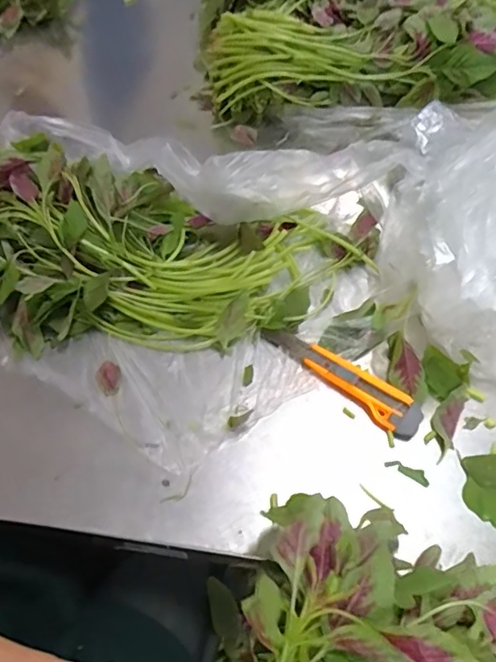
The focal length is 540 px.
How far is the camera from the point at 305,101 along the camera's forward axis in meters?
0.876

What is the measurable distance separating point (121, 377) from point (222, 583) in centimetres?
24.6

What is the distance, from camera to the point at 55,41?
1151 millimetres

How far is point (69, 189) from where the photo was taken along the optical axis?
66.0 centimetres

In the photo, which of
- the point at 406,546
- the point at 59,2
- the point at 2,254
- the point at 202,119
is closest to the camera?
the point at 406,546

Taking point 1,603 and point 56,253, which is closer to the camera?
point 1,603

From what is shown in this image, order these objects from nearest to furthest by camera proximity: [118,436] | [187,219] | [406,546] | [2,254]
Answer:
[406,546] → [118,436] → [2,254] → [187,219]

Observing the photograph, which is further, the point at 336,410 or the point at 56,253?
the point at 56,253

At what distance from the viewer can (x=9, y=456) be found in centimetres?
52.7

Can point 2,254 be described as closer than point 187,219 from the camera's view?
Yes

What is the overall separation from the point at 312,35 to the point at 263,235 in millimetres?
385

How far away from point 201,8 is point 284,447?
925 mm

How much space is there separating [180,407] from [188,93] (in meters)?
0.649

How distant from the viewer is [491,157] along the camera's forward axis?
57.3 cm

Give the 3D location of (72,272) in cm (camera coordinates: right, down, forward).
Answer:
(-20.7, -6.8, 62.8)

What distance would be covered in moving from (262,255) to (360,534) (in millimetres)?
356

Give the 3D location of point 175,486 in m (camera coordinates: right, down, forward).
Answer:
(-0.071, 0.152, 0.513)

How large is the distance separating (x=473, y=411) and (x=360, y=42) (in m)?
0.606

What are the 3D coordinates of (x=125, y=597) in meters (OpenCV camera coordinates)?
(-0.127, 0.275, 0.536)

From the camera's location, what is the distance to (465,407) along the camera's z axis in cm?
55.9

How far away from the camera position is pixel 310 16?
35.51 inches

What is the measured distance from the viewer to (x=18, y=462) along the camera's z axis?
1.720 ft

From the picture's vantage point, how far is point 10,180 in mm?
642
